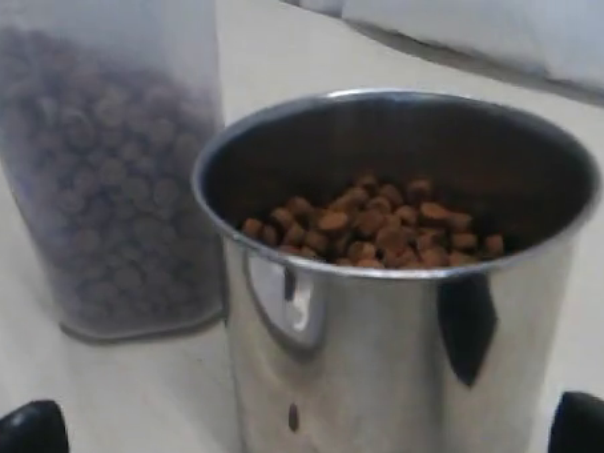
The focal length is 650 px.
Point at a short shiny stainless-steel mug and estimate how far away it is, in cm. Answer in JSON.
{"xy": [395, 387], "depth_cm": 12.4}
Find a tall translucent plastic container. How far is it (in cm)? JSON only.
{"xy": [91, 173], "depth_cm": 18.0}
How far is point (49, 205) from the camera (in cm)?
18.7
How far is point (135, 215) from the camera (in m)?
0.19
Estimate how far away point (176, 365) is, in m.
0.21
